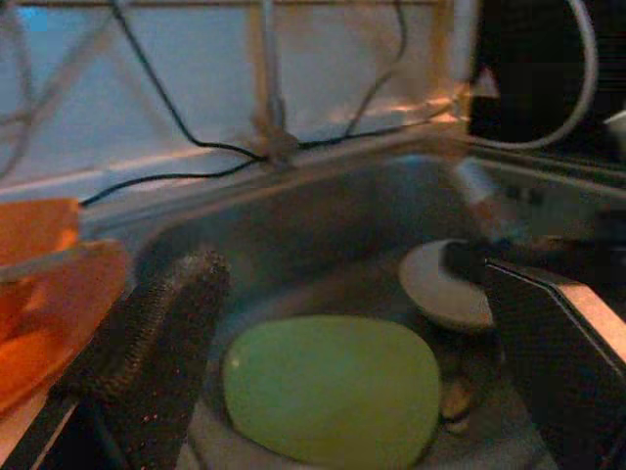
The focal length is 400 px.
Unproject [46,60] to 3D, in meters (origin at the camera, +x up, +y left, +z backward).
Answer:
(0.174, 0.264, -0.383)

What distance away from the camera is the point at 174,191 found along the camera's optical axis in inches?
19.06

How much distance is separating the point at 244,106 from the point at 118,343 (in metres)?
0.503

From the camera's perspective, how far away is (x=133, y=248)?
14.88 inches

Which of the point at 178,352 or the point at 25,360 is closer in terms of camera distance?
the point at 178,352

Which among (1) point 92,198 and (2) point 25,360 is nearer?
(2) point 25,360

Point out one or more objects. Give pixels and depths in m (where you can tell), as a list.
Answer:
- green plate (334, 387): 0.425 m
- pale plate (444, 284)

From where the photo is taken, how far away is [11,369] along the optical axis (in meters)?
0.231

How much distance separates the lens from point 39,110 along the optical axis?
0.400 metres

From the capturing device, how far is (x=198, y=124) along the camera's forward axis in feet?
1.638

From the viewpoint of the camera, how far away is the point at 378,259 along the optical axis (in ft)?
1.989

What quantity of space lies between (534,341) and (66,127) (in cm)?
48.3

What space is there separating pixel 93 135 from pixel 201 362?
443 mm

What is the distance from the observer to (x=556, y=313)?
7.5 cm

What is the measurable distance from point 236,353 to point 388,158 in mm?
340

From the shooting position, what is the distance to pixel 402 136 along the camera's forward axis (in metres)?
0.652

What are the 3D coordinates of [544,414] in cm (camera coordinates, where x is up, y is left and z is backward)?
(-3.5, -4.5, -7.8)

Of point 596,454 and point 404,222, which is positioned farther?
point 404,222
